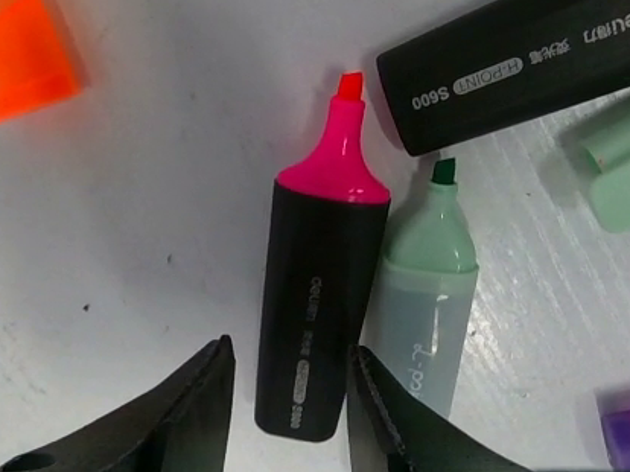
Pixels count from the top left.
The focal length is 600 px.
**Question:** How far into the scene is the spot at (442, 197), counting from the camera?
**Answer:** 14.1 cm, roughly.

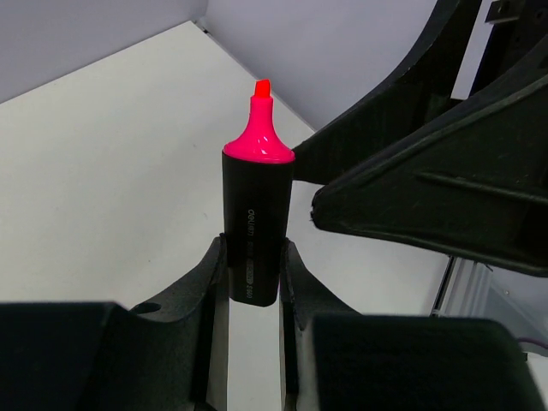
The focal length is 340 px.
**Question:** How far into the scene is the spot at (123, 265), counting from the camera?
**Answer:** 42.3 cm, roughly.

